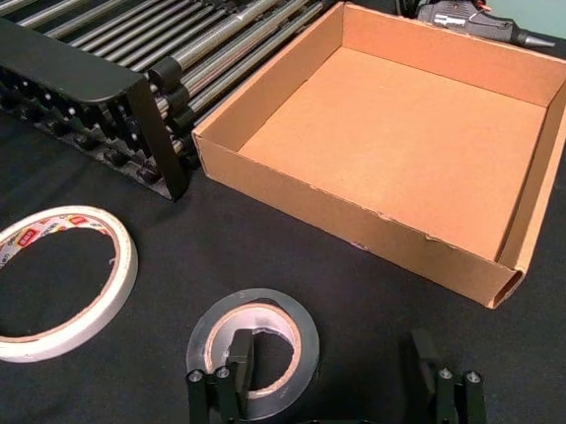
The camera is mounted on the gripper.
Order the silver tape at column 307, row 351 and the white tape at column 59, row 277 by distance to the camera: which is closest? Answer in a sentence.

The silver tape is nearer the lens.

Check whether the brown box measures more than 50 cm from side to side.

no

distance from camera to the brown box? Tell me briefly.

22.7 cm, roughly.

